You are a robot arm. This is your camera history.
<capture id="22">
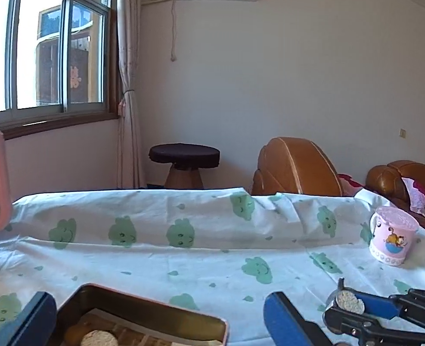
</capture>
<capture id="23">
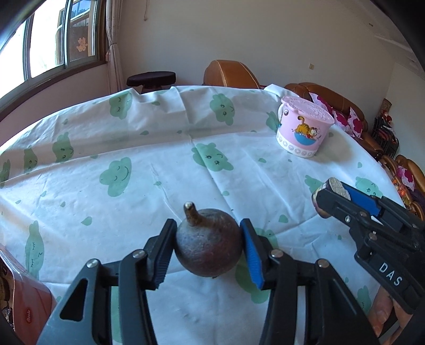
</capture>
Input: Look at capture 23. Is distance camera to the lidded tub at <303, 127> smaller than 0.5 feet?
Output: no
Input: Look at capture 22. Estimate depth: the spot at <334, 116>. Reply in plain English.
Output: The distance from the camera to the spot at <334, 116> is 7.9 feet.
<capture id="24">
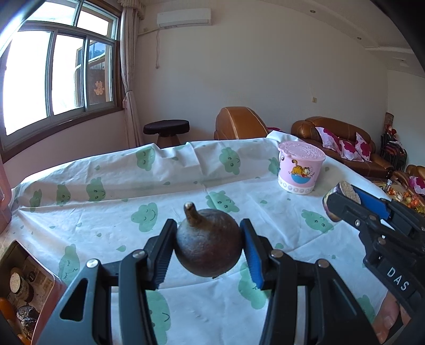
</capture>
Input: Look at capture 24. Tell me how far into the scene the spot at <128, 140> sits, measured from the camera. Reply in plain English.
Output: Relative to the camera, the spot at <128, 140> sits at a depth of 6.7 feet.
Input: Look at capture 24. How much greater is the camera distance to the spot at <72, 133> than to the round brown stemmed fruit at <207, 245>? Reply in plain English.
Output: From the camera, the spot at <72, 133> is more distant than the round brown stemmed fruit at <207, 245> by 3.1 feet.
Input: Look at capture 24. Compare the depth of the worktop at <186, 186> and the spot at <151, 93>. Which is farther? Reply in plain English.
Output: In terms of distance to the camera, between the worktop at <186, 186> and the spot at <151, 93> the larger belongs to the spot at <151, 93>.
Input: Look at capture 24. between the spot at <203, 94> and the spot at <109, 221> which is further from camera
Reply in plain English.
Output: Of the spot at <203, 94> and the spot at <109, 221>, the camera is farther from the spot at <203, 94>.
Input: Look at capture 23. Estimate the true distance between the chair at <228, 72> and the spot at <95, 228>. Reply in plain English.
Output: The Euclidean distance from the chair at <228, 72> to the spot at <95, 228> measures 4.1 feet.
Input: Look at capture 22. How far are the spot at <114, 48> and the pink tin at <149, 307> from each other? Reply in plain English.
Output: The pink tin at <149, 307> lies at a distance from the spot at <114, 48> of about 7.9 feet.
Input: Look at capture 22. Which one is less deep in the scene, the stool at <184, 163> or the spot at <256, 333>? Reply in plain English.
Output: Out of the stool at <184, 163> and the spot at <256, 333>, closest to the camera is the spot at <256, 333>.
